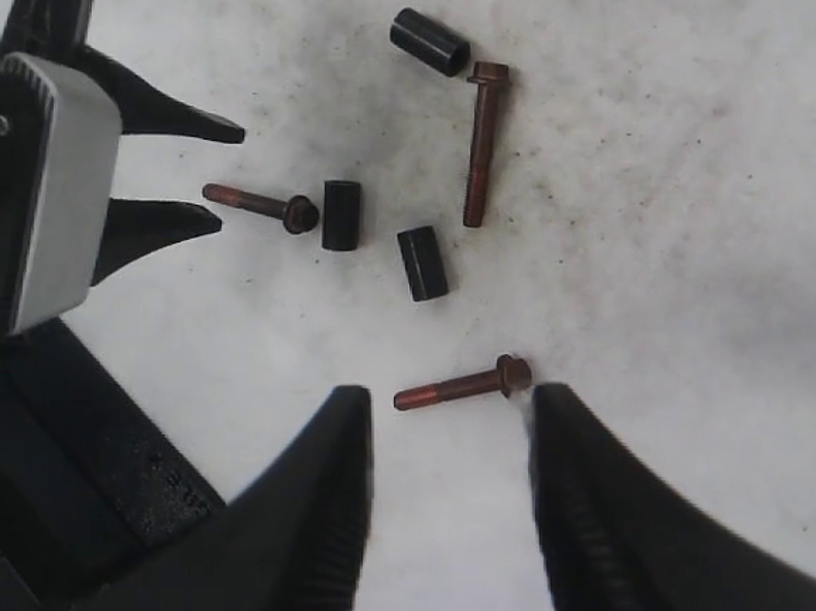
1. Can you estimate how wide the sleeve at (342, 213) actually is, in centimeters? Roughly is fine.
2 cm
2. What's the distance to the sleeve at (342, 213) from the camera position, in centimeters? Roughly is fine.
34 cm
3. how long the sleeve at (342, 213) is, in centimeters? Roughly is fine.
3 cm
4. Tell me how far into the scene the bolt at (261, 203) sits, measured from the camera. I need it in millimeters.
358 mm
